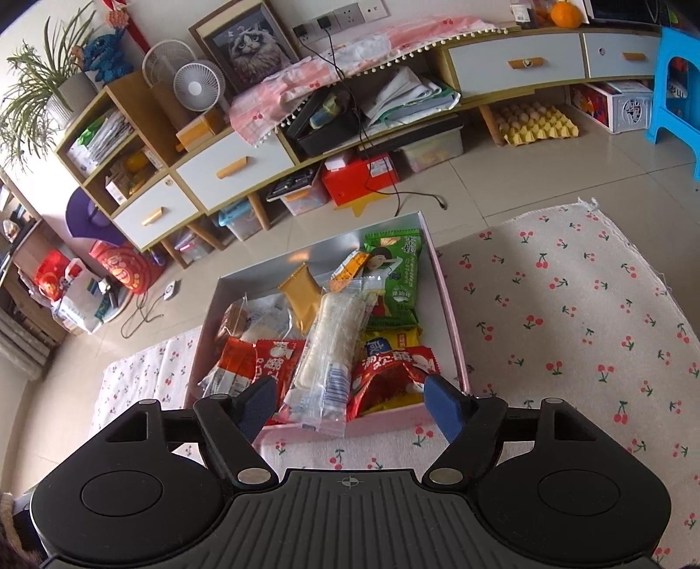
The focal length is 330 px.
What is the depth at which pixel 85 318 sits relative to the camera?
1366 millimetres

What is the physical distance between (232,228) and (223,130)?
398 mm

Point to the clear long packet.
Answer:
(326,354)

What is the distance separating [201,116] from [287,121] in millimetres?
276

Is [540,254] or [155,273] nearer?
[540,254]

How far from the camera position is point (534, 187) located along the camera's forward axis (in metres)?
0.762

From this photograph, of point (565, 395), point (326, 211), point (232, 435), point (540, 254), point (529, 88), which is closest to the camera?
point (232, 435)

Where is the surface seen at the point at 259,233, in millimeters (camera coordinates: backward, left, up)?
(-1174, 345, 256)

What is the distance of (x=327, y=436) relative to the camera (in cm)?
24.0

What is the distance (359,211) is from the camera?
99.2 centimetres

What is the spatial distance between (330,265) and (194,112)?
3.085 feet

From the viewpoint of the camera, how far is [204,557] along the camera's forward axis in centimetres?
3.4

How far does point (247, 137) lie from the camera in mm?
837

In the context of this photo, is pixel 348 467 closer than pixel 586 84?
Yes

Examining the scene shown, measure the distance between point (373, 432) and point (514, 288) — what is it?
6.77 inches

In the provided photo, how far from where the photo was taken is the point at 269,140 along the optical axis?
2.831 ft

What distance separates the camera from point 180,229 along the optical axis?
1.170 metres

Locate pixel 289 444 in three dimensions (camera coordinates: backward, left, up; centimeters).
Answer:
(-25.9, 5.3, -12.3)
